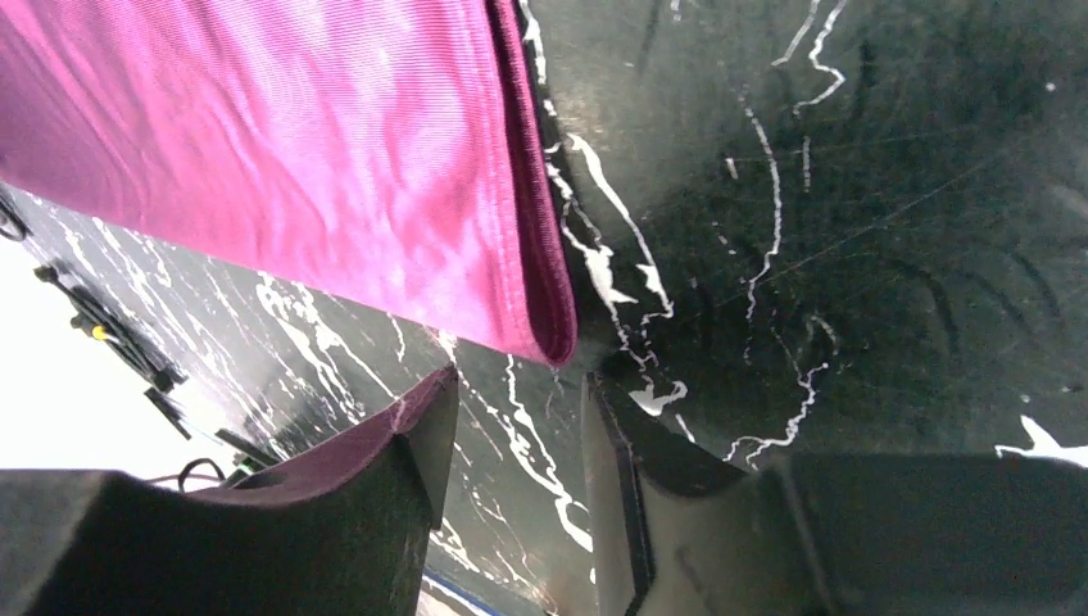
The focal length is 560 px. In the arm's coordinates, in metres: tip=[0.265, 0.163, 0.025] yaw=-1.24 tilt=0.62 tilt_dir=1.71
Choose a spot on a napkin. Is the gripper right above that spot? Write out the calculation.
Napkin: at (321, 180)
Spot straight below the gripper: (527, 366)
Gap right in the picture ≈ -0.077 m
Gap up in the picture ≈ 0.031 m
Picture right, in the arm's axes = (cos(yaw), sin(yaw)) = (cos(-1.24), sin(-1.24)) = (0.325, -0.946)
Picture up, in the arm's axes = (-sin(yaw), cos(yaw)) = (0.946, 0.325)
Move = gap right * picture right + gap up * picture up = -0.077 * (0.325, -0.946) + 0.031 * (0.946, 0.325) = (0.004, 0.083) m
Target = tip + move = (0.265, 0.163) + (0.004, 0.083) = (0.269, 0.246) m
Length of the move = sqrt(0.004^2 + 0.083^2) = 0.083 m
Lined up (within 0.02 m)? 0.083 >= 0.02, so no
